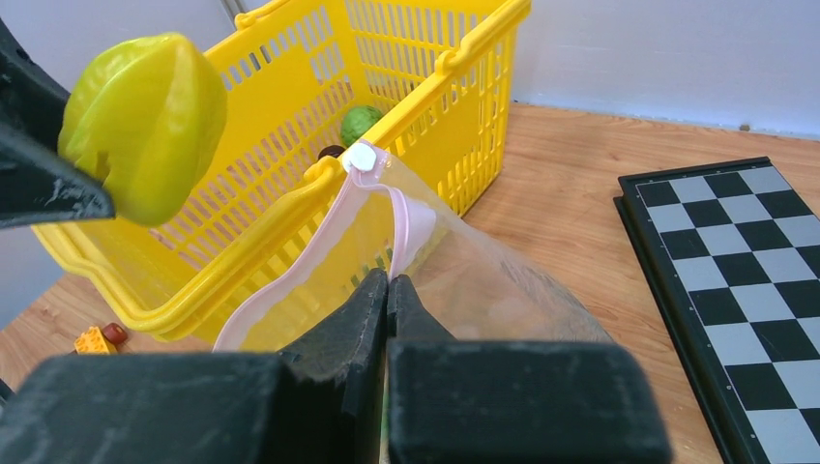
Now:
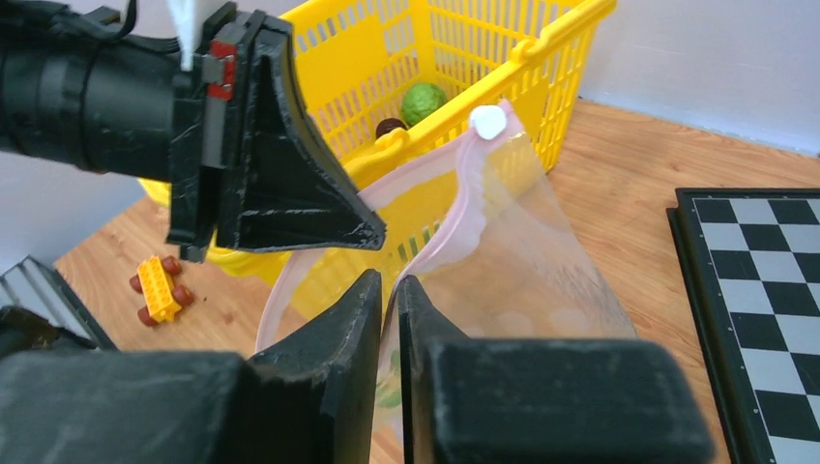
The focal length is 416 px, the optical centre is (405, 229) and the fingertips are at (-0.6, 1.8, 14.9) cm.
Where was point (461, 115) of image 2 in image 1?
[393, 133]
